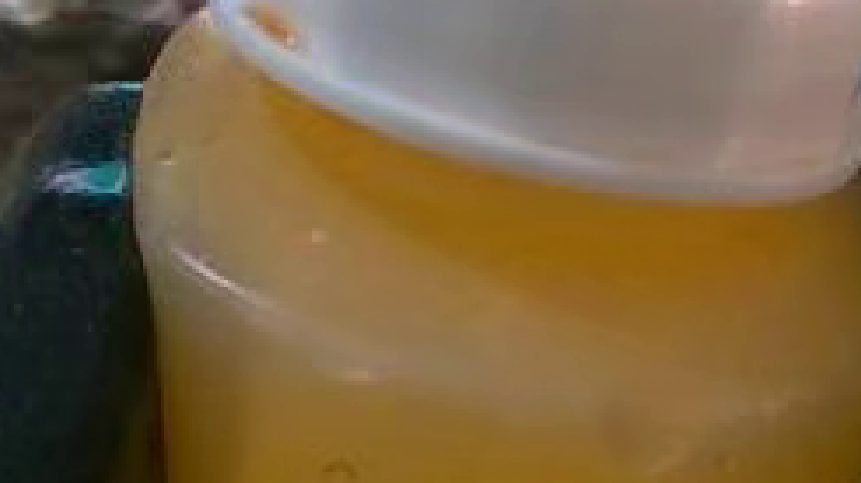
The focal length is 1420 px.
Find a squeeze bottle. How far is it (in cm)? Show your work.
Pixel: (537, 292)
Edges: (137, 199), (854, 179)
Size in the image = √((854 − 137)² + (199 − 179)²) = 717 px
True size ≈ 3.5 cm
Depth = focal length × true size ÷ size in the image = 1420 × 3.5 ÷ 717 = 6.9 cm
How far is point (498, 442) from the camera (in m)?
0.063
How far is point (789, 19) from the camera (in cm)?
6.1
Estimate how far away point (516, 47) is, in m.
0.061
